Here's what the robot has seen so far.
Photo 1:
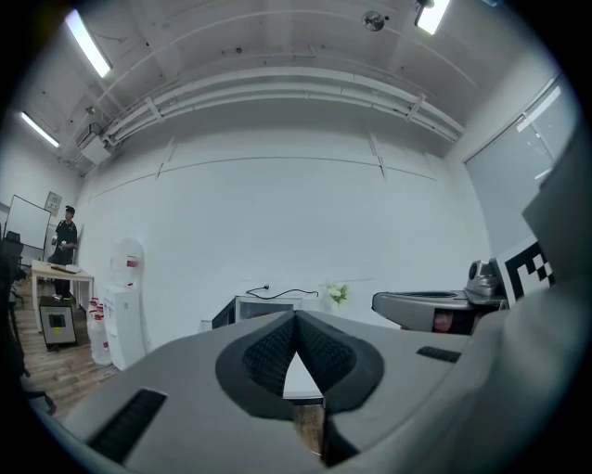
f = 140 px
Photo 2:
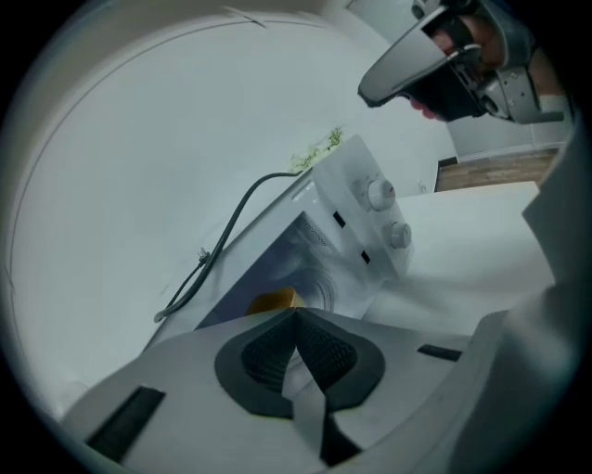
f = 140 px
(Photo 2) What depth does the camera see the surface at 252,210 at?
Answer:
0.43m.
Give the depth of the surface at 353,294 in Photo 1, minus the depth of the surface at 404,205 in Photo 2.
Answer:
0.62m.
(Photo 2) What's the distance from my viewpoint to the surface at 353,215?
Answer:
0.17m.
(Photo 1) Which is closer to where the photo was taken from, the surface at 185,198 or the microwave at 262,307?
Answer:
The microwave at 262,307.
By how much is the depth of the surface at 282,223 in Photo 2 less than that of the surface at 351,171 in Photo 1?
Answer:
1.12m.
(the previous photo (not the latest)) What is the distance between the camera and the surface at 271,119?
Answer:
1.46m.
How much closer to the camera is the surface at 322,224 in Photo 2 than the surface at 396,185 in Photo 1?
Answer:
1.08m.
